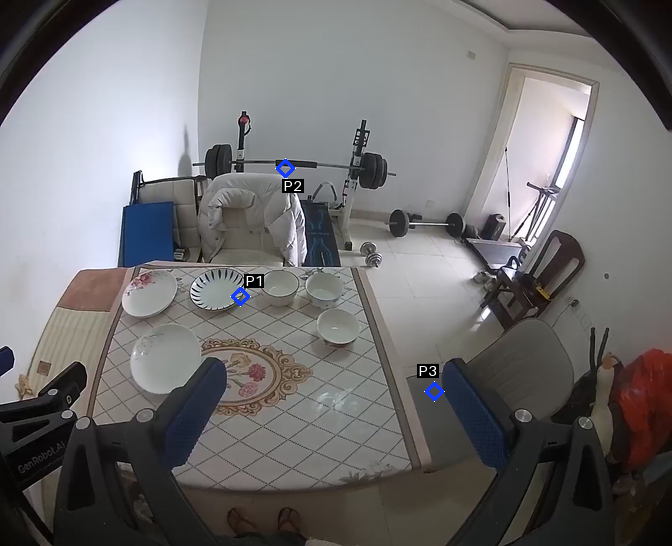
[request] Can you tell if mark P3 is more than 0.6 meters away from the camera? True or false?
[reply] True.
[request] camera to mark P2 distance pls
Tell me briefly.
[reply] 2.17 meters, roughly.
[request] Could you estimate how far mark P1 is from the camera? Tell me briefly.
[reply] That's 0.74 meters.
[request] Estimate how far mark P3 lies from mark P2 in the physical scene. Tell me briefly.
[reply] Close to 2.12 meters.
